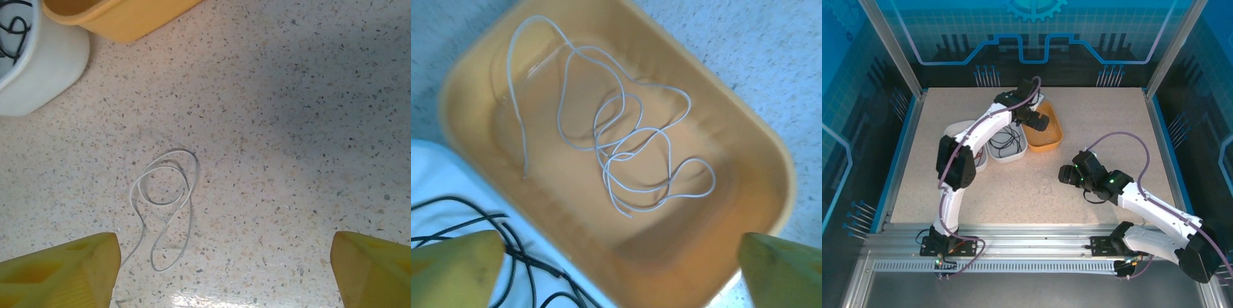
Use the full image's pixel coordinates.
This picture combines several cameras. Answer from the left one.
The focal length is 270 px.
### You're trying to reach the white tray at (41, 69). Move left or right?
left

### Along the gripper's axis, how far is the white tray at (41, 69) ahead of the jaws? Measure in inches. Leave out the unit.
6.6

